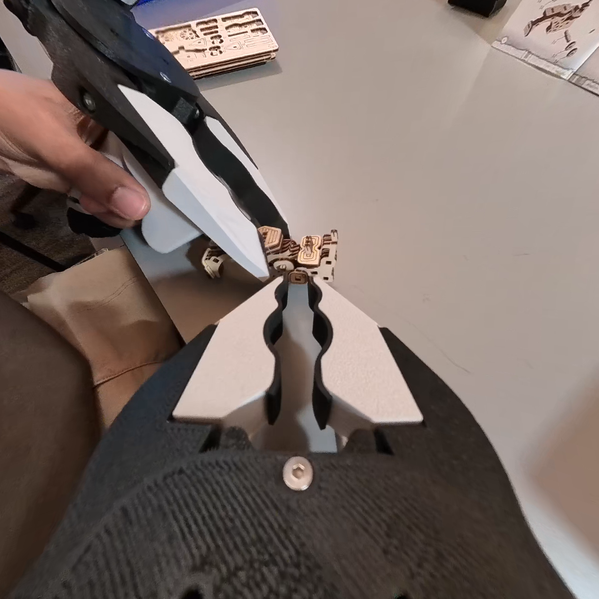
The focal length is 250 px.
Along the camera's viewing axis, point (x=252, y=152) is 0.225 metres out.
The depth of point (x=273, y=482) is 0.049 metres.
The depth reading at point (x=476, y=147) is 0.218 metres.
